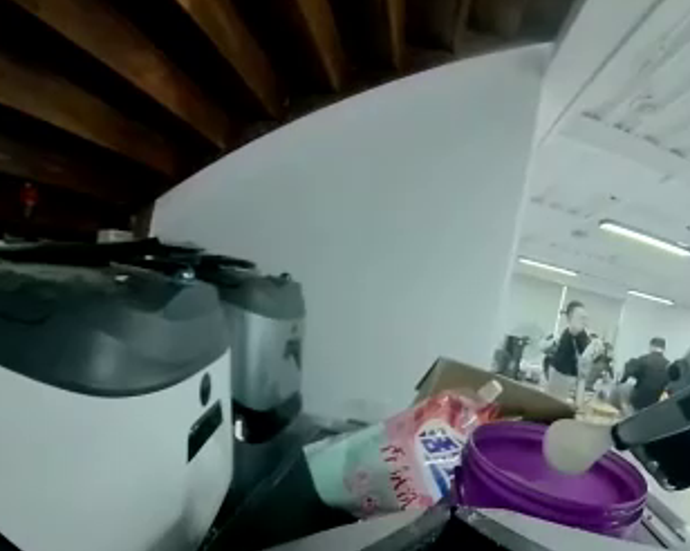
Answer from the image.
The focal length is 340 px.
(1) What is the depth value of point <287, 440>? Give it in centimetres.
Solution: It's roughly 118.6 cm from the lens.
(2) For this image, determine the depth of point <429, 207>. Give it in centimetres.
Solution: About 146.5 cm from the camera.
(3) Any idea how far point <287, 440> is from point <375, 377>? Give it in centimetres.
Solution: Roughly 49.7 cm.
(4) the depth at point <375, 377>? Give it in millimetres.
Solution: Approximately 1504 mm.
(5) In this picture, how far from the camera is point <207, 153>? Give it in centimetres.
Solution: 162.9 cm from the camera.
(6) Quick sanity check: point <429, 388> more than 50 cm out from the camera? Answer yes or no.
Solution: Yes
